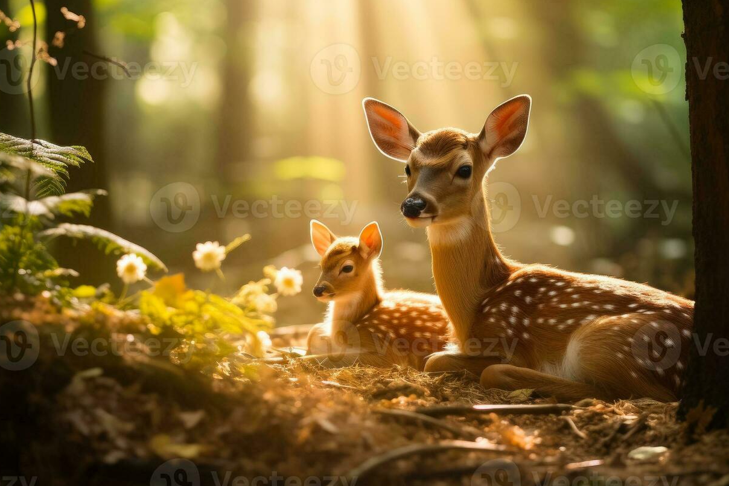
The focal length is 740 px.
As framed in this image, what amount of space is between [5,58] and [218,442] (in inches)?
315

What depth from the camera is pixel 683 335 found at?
4259mm

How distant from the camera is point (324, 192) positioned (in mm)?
15388

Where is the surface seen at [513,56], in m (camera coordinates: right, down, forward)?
(2.52, -3.14, 12.35)

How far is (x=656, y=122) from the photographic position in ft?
69.2

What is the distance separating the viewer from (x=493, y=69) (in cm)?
1238

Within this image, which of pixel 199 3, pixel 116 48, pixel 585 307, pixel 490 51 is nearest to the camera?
pixel 585 307

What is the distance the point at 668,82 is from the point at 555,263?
5475 mm

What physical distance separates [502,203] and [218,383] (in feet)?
37.2

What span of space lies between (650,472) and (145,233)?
15159 mm

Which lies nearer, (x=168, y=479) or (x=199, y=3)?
(x=168, y=479)

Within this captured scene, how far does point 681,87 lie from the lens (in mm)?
15264

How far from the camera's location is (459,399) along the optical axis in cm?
412

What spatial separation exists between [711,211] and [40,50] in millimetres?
3386

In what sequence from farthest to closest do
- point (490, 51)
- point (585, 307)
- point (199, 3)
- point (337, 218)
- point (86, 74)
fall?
point (199, 3) > point (337, 218) > point (490, 51) > point (86, 74) > point (585, 307)

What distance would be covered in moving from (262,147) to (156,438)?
779 inches

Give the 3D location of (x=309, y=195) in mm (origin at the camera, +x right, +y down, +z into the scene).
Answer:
(-1153, -1009, 15628)

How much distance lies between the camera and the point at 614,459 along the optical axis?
321 centimetres

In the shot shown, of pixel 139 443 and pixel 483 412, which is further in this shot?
pixel 483 412

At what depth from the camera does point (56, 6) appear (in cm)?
560

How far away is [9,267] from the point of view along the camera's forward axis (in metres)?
3.39

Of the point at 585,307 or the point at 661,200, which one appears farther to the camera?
the point at 661,200

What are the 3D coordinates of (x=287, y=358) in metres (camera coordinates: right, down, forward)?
(-0.52, 0.78, 5.03)
